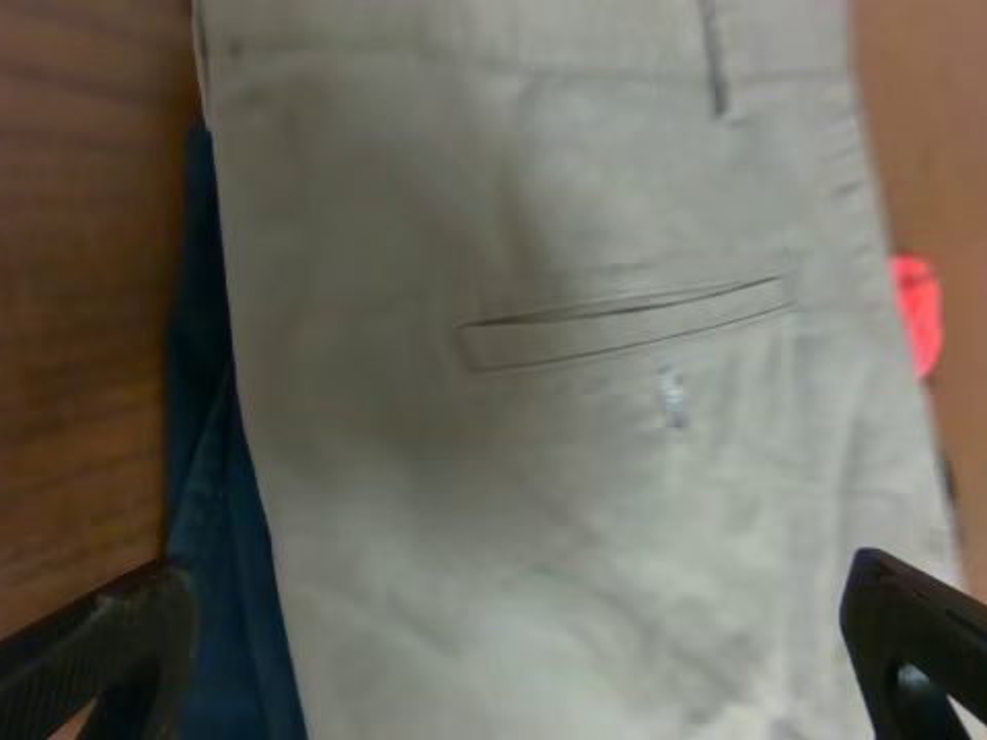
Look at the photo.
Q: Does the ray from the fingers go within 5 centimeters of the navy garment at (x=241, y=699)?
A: no
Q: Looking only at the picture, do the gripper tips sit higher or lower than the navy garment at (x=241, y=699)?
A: higher
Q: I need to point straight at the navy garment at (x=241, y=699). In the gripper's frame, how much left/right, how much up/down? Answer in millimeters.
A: left 56 millimeters, then down 48 millimeters
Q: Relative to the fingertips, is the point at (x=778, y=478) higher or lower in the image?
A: higher
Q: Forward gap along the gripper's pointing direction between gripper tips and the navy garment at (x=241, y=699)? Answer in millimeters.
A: 24 millimeters
